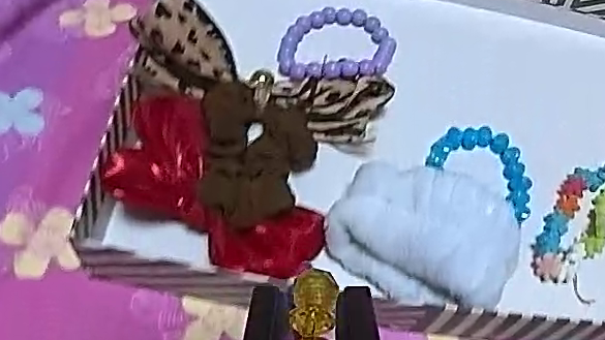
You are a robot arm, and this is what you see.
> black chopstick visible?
nope
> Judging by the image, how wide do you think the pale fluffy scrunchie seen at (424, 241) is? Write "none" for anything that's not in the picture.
Just about 6 centimeters.
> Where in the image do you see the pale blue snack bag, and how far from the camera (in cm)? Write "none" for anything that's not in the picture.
none
